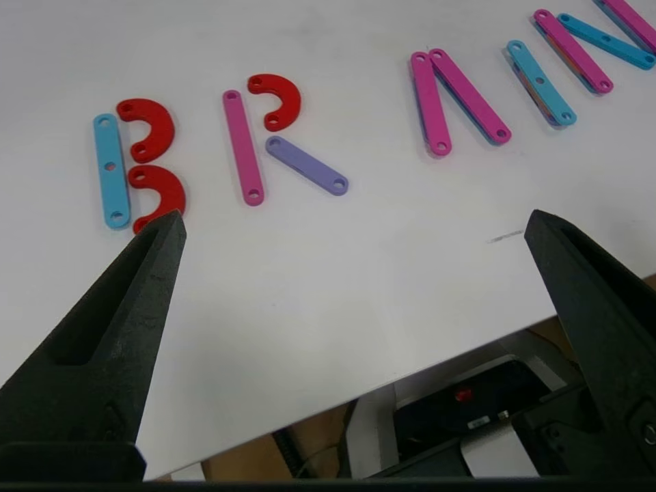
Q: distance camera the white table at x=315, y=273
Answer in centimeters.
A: Around 35.7cm
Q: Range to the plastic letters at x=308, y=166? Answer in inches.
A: Around 15.4in
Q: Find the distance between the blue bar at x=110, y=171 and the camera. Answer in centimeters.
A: Around 37.1cm
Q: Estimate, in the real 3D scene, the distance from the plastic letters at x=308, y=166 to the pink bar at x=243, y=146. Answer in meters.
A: Around 0.062m
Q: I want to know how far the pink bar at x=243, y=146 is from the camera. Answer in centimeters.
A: Around 39.6cm
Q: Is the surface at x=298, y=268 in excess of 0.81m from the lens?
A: No
